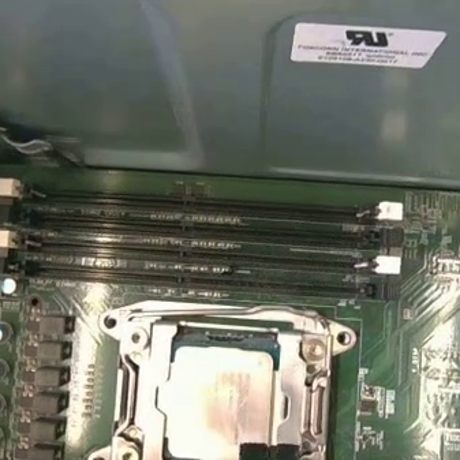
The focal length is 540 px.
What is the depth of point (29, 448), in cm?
21.0
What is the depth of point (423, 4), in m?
0.10
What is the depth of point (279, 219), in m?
0.22
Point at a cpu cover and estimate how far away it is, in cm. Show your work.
Position in the image: (315, 389)
Edge pixels: (118, 395), (326, 408)
Apparent size = √((326 - 118)² + (408 - 395)²) = 208 px
Actual size ≈ 8.1 cm
Distance from the camera = focal length × actual size / apparent size = 540 × 8.1 / 208 = 21.0 cm
